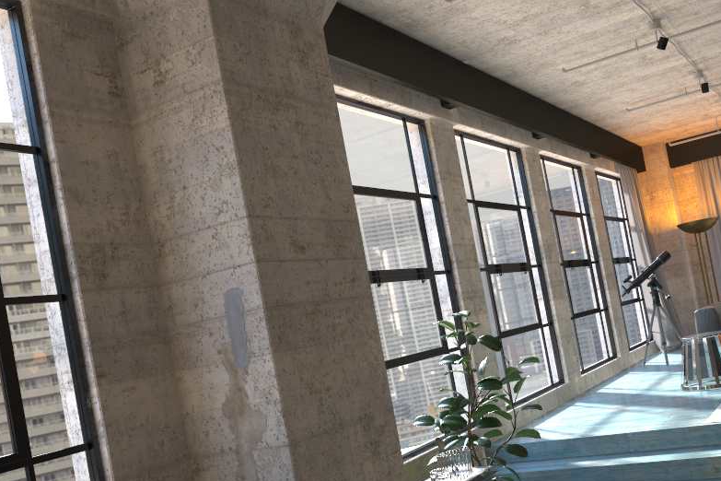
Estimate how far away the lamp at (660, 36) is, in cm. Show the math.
Endpoints: (651, 20), (664, 50)
Physical span ~ 27.5 cm
Span in pixels = sqrt((664 - 651)**2 + (50 - 20)**2) = 33 px
Focal length ~ 820 px
Depth = focal length * physical span / span in pixels = 820 * 27.5 / 33 = 683.3 cm
